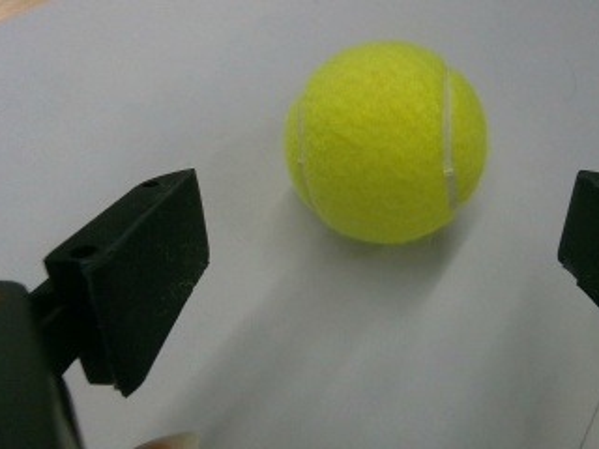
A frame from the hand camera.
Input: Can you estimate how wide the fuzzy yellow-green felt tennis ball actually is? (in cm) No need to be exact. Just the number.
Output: 6
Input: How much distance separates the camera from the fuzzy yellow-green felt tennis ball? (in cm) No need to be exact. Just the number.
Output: 11
